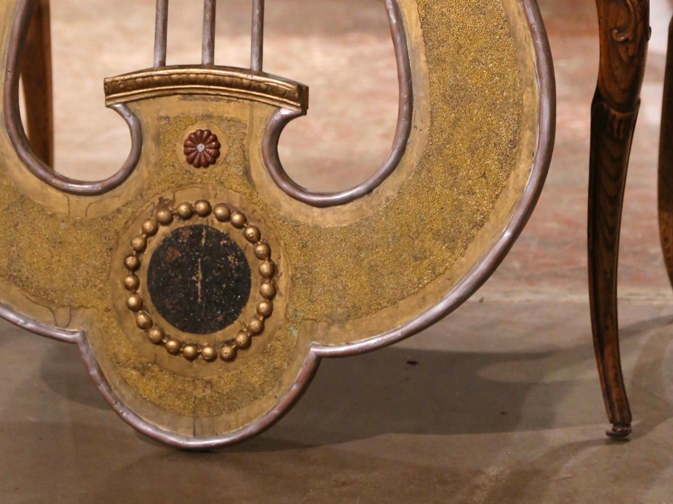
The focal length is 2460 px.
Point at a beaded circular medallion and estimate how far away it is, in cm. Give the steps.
Position in the image: (199, 279)
Endpoints: (180, 203), (220, 360)
Apparent size = √((220 - 180)² + (360 - 203)²) = 162 px
True size ≈ 18.1 cm
Distance from the camera = focal length × true size / apparent size = 2460 × 18.1 / 162 = 274.9 cm
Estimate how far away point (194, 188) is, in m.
2.749
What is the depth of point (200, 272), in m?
2.753
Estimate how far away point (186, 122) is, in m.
2.743
